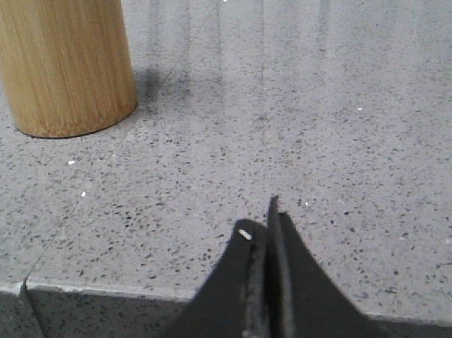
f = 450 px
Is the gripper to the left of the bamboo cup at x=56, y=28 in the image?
No.
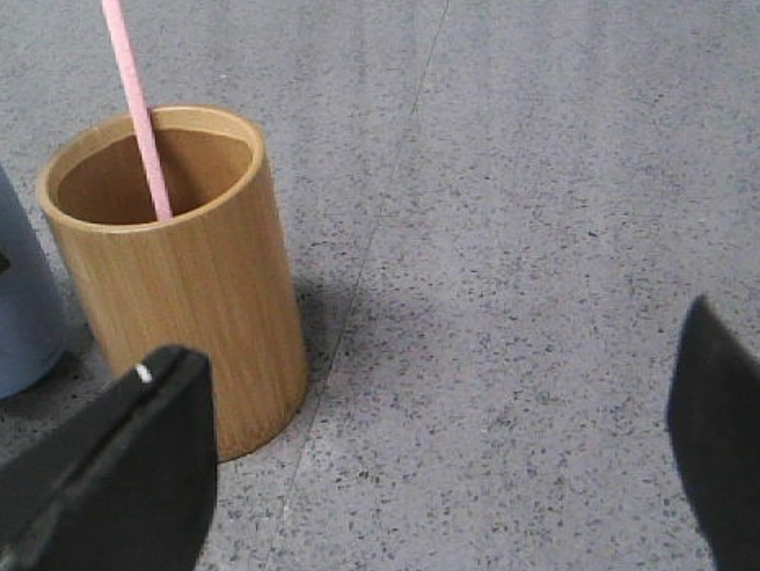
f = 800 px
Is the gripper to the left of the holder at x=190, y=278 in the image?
No.
